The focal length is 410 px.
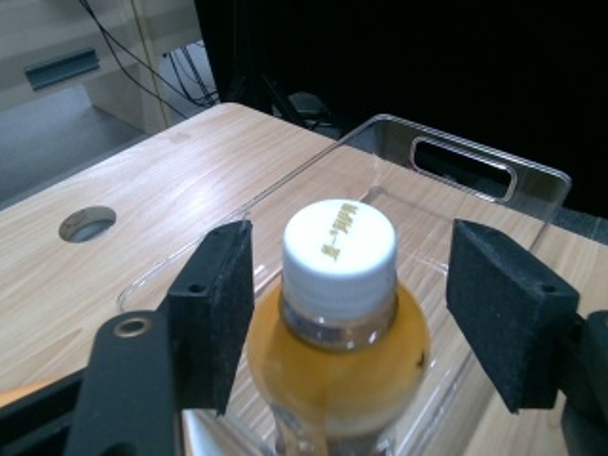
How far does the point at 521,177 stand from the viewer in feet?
0.98

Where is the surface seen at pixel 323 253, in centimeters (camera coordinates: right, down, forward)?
(0.5, 0.6, 9.3)

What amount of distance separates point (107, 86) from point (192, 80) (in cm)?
35.2

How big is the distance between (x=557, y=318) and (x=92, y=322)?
30.5 centimetres

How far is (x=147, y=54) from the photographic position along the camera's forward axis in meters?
1.44

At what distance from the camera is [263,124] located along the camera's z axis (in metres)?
0.50

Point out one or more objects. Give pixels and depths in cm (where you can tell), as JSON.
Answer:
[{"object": "bottle", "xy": [337, 314], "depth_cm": 9.3}, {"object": "clear tray", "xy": [485, 171]}]

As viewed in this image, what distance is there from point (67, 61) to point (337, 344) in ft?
4.83

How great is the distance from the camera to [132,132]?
1725 millimetres

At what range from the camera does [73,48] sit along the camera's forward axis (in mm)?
1261

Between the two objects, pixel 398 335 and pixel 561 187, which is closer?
pixel 398 335

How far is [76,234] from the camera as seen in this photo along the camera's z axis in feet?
1.21

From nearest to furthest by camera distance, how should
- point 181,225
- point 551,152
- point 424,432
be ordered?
1. point 424,432
2. point 181,225
3. point 551,152

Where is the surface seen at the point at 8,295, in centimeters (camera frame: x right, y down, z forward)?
(-22.8, 5.2, 31.9)

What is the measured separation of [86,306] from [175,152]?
21.1cm

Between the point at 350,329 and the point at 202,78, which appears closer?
the point at 350,329

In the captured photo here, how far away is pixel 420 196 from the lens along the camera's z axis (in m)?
0.38

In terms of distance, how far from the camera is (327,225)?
0.10 m
